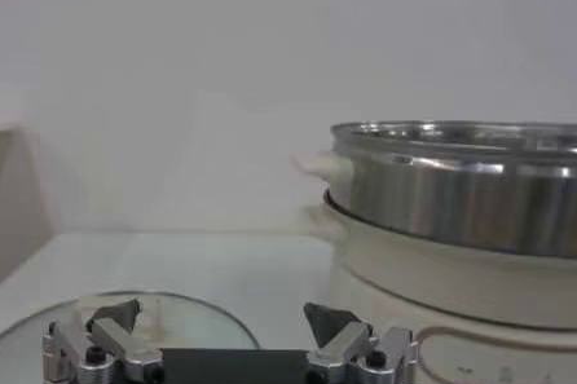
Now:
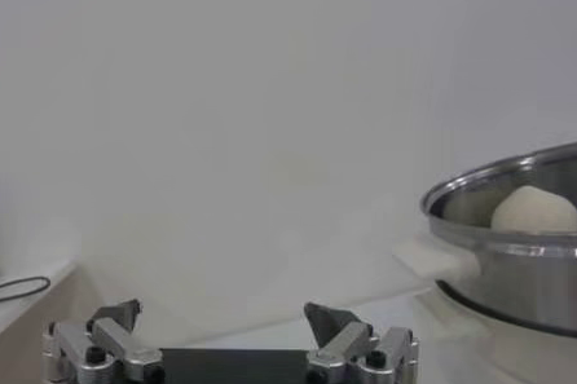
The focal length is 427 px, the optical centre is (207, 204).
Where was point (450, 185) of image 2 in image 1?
[363, 127]
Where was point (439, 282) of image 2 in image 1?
[325, 194]
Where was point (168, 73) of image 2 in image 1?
out of view
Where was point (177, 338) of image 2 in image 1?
[93, 223]
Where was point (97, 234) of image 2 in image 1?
[43, 102]
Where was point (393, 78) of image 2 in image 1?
[359, 32]
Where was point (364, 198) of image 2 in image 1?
[300, 138]
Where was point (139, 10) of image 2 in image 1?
out of view
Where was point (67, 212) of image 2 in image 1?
[19, 72]
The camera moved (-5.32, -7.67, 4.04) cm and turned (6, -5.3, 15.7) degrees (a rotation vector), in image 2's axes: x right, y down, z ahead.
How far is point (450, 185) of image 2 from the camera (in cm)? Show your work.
In image 1: (363, 127)
Lens distortion: small
Without the rotation = (363, 127) rotated by (-6, 5.3, -15.7) degrees = (384, 125)
Shift in x = 384 − 450 = -66 px
Pixels from centre = 384 − 207 = 177 px
Depth = (focal length × move right − pixels from centre × move ahead) ÷ shift = (427 × (-5.32) − 177 × 4.04) ÷ (-66) = (-2271.64 − 715.08) ÷ (-66) = -2986.72 ÷ (-66) = 45.3 cm
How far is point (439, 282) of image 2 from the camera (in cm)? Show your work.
In image 1: (325, 194)
Lens distortion: small
Without the rotation = (325, 194) rotated by (-6, 5.3, -15.7) degrees = (367, 201)
Shift in y = 201 − 282 = -81 px
Pixels from centre = 201 − 204 = -3 px
Depth = (focal length × move down − pixels from centre × move ahead) ÷ shift = (427 × (-7.67) − (-3) × 4.04) ÷ (-81) = (-3275.09 − (-12.12)) ÷ (-81) = -3262.97 ÷ (-81) = 40.3 cm
